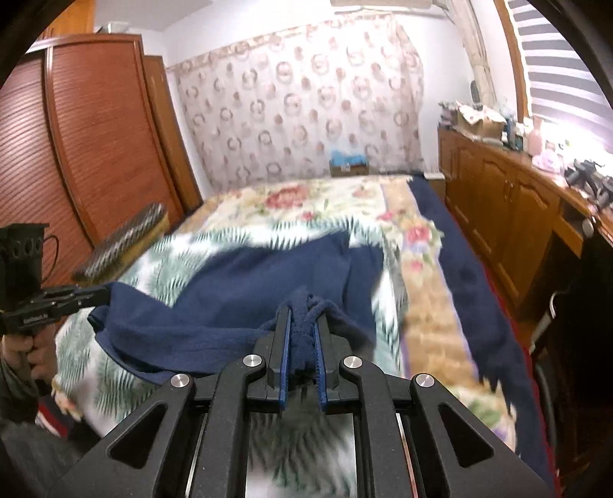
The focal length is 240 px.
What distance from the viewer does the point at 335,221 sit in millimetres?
448

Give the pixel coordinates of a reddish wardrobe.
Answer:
(88, 133)

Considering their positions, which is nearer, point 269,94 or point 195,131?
point 269,94

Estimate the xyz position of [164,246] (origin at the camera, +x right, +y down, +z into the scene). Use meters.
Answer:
(-0.338, -0.020, 0.527)

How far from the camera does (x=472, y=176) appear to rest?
124.7 centimetres

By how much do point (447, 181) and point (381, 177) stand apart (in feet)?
2.926

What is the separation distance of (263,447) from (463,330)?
51.6cm

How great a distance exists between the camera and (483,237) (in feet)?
4.035

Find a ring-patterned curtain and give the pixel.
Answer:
(298, 103)

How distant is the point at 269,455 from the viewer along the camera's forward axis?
0.149 meters

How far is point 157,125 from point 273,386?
5.462ft

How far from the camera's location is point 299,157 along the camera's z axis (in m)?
2.076

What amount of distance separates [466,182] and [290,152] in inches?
60.96

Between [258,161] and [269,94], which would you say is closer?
[269,94]

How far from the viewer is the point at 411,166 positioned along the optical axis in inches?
74.71

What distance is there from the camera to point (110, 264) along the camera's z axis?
41.8 cm

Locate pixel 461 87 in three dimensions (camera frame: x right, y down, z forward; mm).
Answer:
(1461, -1509, 1350)

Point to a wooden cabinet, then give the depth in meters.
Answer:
[498,207], 0.990 meters

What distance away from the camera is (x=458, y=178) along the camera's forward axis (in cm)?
150.0

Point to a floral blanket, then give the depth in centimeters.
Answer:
[337,195], 125.2 centimeters

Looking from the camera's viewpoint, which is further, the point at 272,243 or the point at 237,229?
the point at 237,229
